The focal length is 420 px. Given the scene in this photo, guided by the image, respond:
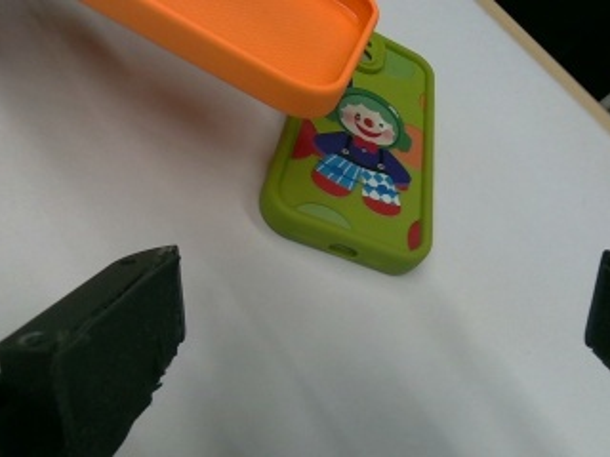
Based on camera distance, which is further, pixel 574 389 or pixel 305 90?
pixel 574 389

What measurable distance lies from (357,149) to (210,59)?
93mm

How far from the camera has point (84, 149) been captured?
0.514 ft

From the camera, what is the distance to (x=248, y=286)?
150 millimetres

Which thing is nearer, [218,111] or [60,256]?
[60,256]

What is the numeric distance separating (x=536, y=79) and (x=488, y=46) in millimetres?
47

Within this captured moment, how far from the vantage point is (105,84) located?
174 millimetres

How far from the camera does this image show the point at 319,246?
165 millimetres

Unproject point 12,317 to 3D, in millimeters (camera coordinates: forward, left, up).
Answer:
(124, 82, -25)

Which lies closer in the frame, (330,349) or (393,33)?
(330,349)

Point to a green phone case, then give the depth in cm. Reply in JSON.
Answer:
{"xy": [359, 162], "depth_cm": 18.5}

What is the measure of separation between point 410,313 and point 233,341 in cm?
7.2

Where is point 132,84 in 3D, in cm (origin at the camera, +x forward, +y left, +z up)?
(17.9, 7.1, 6.0)

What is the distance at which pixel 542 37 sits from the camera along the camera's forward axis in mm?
1279

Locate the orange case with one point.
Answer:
(254, 44)

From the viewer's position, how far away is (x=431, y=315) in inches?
6.67

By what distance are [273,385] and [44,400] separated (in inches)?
3.48

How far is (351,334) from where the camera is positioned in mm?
153

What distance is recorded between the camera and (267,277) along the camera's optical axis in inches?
6.08
